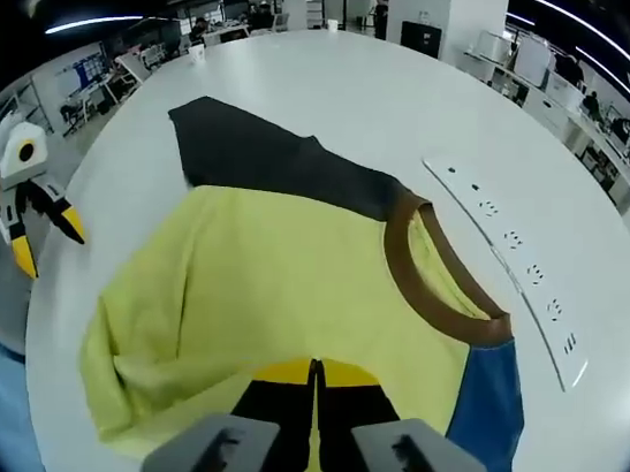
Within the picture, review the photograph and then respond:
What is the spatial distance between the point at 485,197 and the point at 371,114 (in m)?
0.201

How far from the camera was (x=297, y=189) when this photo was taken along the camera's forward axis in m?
0.220

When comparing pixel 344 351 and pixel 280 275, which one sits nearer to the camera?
pixel 344 351

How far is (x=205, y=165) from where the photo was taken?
252 millimetres

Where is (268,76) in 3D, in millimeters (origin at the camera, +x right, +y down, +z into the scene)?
(-102, -361, 455)

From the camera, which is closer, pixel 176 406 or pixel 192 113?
pixel 176 406

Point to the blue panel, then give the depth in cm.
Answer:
(491, 403), 10.2 cm

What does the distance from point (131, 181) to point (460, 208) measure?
15.62 inches

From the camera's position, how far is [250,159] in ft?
0.827

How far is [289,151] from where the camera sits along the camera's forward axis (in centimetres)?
25.8

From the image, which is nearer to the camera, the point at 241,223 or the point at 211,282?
the point at 211,282

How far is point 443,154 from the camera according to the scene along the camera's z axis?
266 mm

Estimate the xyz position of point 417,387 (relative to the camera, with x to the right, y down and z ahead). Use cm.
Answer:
(6.4, 9.4, 12.0)

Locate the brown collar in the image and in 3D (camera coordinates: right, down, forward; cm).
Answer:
[438, 283], at (9.0, 3.5, 16.0)

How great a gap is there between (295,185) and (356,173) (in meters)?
0.062

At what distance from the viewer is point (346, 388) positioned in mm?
81

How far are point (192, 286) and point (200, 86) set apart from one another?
1.758ft

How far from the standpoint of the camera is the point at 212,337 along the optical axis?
0.460ft

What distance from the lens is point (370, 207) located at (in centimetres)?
20.4
